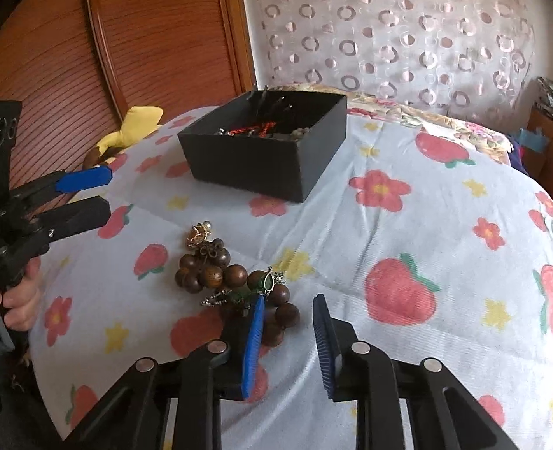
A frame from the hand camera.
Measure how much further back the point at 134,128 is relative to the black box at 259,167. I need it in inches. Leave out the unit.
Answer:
15.8
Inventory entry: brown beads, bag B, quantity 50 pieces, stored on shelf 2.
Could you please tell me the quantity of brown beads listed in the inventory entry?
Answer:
The entry lists 50 pieces of brown beads.
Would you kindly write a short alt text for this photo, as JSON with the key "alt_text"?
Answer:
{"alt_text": "Black grippers near brown beaded jewelry and an open black box on a strawberry-print cloth"}
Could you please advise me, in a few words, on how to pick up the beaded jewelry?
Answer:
Lift gently, without tugging the strand.
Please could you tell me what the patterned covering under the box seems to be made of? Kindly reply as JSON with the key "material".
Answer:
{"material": "fabric"}
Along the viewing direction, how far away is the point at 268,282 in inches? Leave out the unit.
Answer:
5.1
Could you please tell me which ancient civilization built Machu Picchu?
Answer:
The Inca civilization
